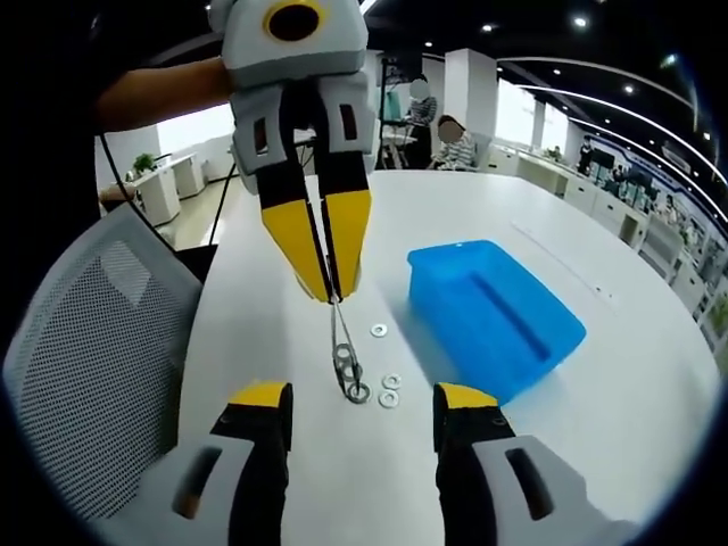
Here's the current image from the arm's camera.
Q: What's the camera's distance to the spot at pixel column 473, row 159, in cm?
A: ~190.8cm
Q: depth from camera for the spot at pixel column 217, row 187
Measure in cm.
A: ~336.8cm
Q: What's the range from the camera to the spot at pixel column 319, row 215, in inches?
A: ~17.1in
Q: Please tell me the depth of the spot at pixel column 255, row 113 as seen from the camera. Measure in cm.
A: ~9.6cm
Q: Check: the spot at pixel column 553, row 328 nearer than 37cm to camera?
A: yes
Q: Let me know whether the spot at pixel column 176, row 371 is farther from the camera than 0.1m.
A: yes
